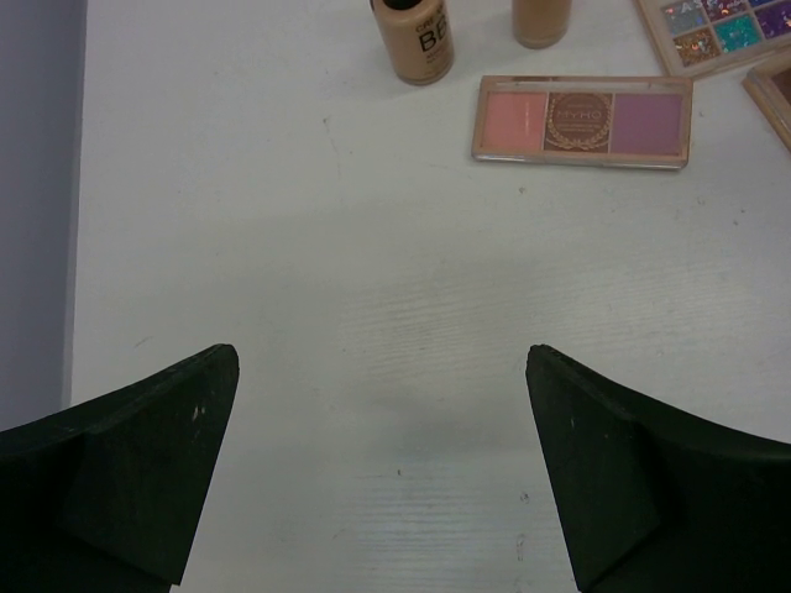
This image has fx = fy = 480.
Euclidean the table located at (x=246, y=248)–the pink-and-lilac palette located at (x=581, y=122): 0.198 m
farther target (the pink-and-lilac palette, the table): the table
the tan bottle z distance from camera: 0.240 m
